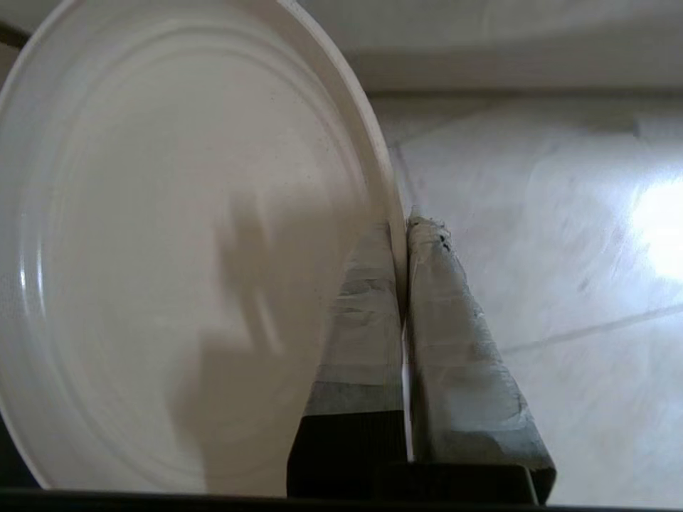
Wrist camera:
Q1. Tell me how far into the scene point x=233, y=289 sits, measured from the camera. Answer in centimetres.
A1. 17.9 cm

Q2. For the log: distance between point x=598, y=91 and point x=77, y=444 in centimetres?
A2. 61.0 cm

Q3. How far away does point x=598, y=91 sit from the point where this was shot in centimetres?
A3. 53.7 cm

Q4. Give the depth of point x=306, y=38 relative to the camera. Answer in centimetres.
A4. 13.8 cm

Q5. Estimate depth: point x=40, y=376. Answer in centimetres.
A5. 19.3 cm

